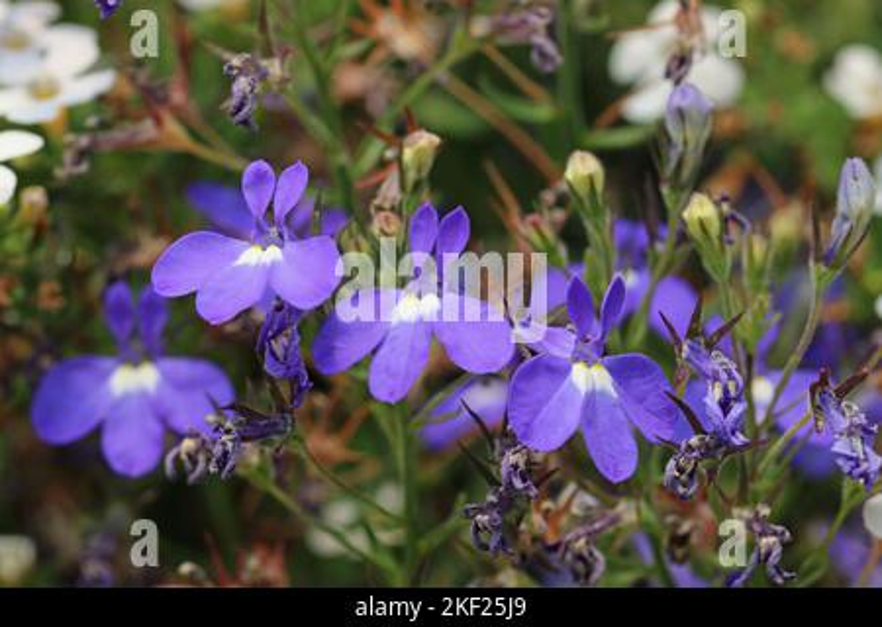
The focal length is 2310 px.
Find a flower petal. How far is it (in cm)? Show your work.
Pixel: (608, 434)
Endpoints: (594, 379), (622, 481)
Size in the image = sqrt((622 - 594)^2 + (481 - 379)^2) = 106 px
Actual size ≈ 1.0 cm
Depth = focal length * actual size / size in the image = 2310 * 1.0 / 106 = 21.8 cm
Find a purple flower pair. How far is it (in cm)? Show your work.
Pixel: (592, 390)
Endpoints: (571, 283), (614, 481)
Size in the image = sqrt((614 - 571)^2 + (481 - 283)^2) = 203 px
Actual size ≈ 1.9 cm
Depth = focal length * actual size / size in the image = 2310 * 1.9 / 203 = 21.6 cm
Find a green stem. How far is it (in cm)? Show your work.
Pixel: (804, 337)
Endpoints: (767, 424), (826, 275)
Size in the image = sqrt((826 - 767)^2 + (424 - 275)^2) = 160 px
Actual size ≈ 1.6 cm
Depth = focal length * actual size / size in the image = 2310 * 1.6 / 160 = 23.1 cm
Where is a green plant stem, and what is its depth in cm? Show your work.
Pixel: (406, 488)
Endpoints: (402, 404), (412, 582)
Size in the image = sqrt((412 - 402)^2 + (582 - 404)^2) = 178 px
Actual size ≈ 1.9 cm
Depth = focal length * actual size / size in the image = 2310 * 1.9 / 178 = 24.7 cm
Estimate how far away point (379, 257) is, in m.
0.229
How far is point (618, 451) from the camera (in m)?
0.219
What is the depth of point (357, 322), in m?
0.224
